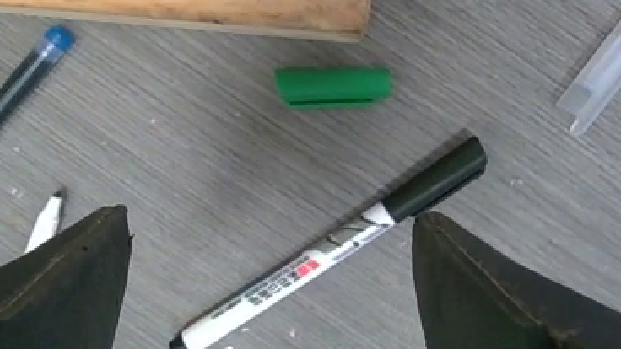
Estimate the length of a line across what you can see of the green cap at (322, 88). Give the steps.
Physical size ~ 4.1 cm
Edges: (277, 88), (390, 88)
Apparent size = 390 - 277 = 113 px
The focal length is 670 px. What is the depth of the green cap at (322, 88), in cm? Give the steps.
Distance = focal length * physical size / apparent size = 670 * 4.1 / 113 = 24.3 cm
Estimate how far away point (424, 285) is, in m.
0.134
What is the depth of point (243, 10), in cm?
19.5
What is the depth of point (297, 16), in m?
0.194
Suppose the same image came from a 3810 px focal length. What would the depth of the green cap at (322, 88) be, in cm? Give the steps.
Distance = focal length * physical size / apparent size = 3810 * 4.1 / 113 = 138.2 cm
